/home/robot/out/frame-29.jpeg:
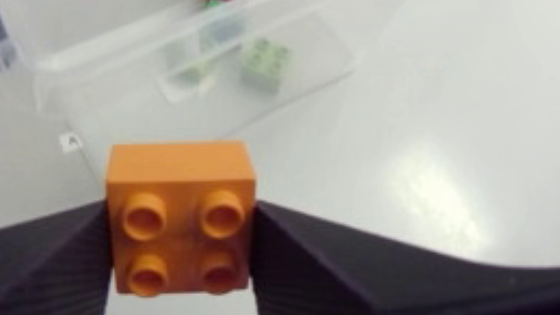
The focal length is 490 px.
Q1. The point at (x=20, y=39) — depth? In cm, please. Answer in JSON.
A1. {"estimate_cm": 17.3}

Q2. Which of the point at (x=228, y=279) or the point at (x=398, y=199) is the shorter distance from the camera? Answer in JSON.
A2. {"estimate": "point at (x=228, y=279)"}

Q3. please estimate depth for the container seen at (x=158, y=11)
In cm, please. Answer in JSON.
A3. {"estimate_cm": 40.0}

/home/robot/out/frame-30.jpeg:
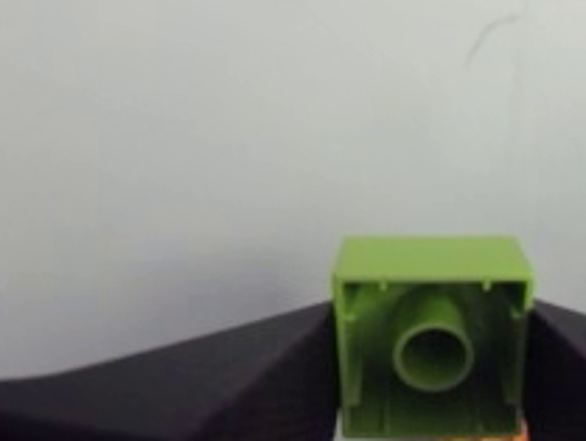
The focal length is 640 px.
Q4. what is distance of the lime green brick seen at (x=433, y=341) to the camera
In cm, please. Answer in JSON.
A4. {"estimate_cm": 10.4}

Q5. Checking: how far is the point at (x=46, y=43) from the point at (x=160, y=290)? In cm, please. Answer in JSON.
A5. {"estimate_cm": 8.2}

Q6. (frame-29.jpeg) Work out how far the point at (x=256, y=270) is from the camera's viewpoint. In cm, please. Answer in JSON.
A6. {"estimate_cm": 10.0}

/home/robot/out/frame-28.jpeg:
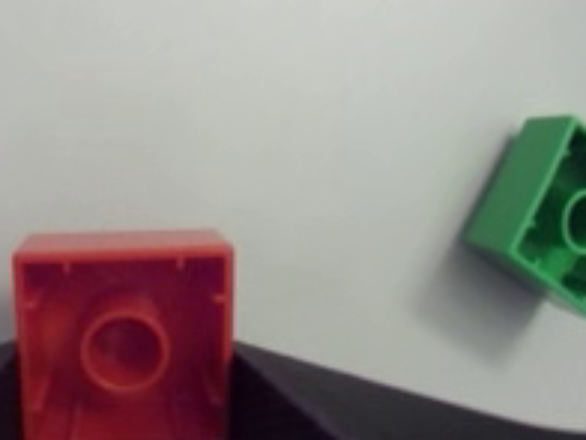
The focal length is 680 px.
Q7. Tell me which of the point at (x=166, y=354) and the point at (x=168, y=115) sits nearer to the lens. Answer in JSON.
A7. {"estimate": "point at (x=166, y=354)"}

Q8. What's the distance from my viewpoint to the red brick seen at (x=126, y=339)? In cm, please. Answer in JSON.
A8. {"estimate_cm": 9.8}

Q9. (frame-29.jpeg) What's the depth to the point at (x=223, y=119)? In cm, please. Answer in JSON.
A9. {"estimate_cm": 33.0}

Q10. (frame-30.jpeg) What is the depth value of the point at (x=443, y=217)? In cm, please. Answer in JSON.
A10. {"estimate_cm": 16.7}

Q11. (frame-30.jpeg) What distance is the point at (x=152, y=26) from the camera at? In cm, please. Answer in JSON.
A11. {"estimate_cm": 17.4}

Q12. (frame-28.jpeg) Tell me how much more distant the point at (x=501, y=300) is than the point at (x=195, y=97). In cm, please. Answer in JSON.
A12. {"estimate_cm": 2.1}

